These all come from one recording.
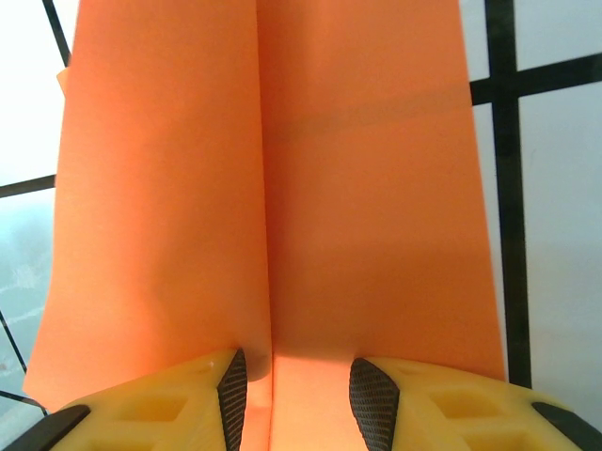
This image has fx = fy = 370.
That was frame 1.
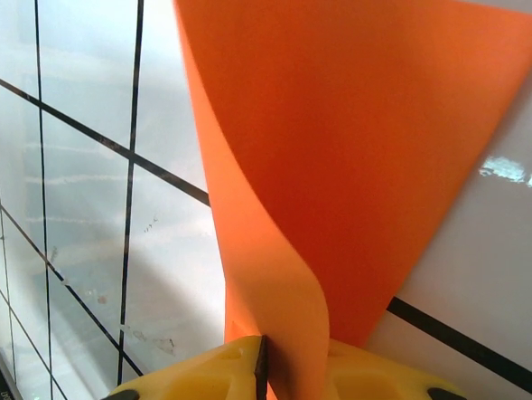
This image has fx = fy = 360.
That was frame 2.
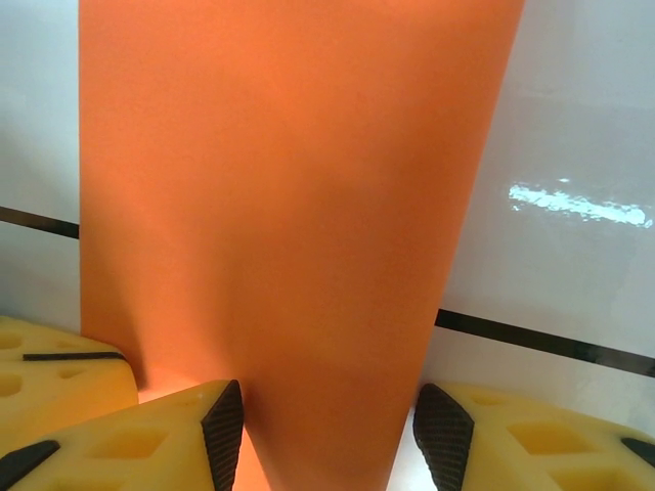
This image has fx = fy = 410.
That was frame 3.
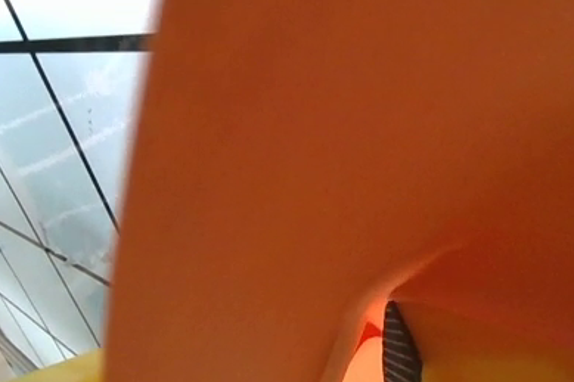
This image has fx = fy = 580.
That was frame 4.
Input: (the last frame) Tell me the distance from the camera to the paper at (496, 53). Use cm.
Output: about 6.4 centimetres
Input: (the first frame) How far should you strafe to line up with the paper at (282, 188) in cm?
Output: left 0.6 centimetres
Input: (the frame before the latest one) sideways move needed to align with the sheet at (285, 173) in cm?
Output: left 1.0 centimetres
